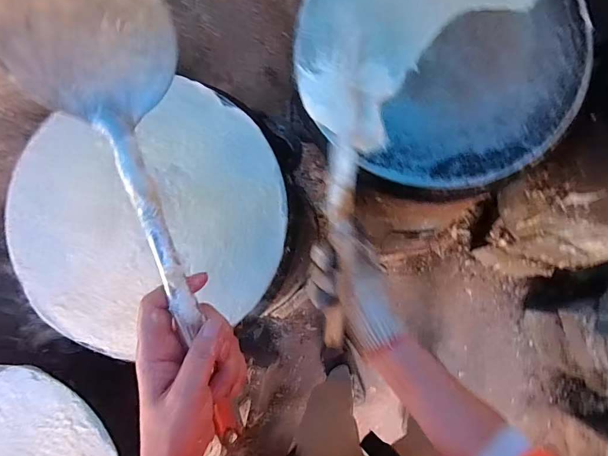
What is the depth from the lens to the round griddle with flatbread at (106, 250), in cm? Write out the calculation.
Edge pixels: (181, 76), (122, 360)
Real span parallel to the image plane ≈ 37.4 cm
Span in the image = √((181 - 122)² + (360 - 76)²) = 290 px
Focal length ≈ 350 px
Depth = focal length × real span / span in the image = 350 × 37.4 / 290 = 45.1 cm
